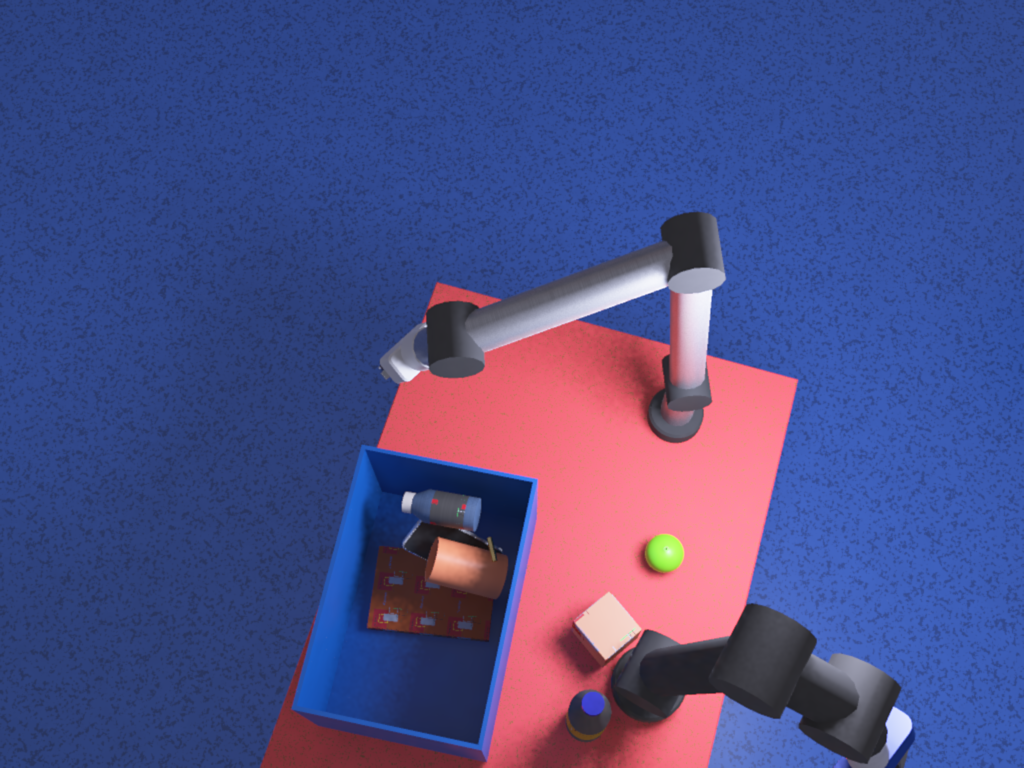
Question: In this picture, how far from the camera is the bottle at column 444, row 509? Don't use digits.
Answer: One hundred seventy-two centimetres

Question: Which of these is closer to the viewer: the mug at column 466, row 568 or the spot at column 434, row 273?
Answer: The mug at column 466, row 568

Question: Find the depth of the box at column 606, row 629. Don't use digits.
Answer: One hundred seventy-seven centimetres

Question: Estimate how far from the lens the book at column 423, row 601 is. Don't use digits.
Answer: One hundred eighty-four centimetres

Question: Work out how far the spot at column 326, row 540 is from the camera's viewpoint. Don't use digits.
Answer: Two hundred sixty-seven centimetres

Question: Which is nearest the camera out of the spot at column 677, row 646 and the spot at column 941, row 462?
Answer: The spot at column 677, row 646

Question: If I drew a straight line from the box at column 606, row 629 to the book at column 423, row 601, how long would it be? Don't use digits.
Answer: Twenty-nine centimetres

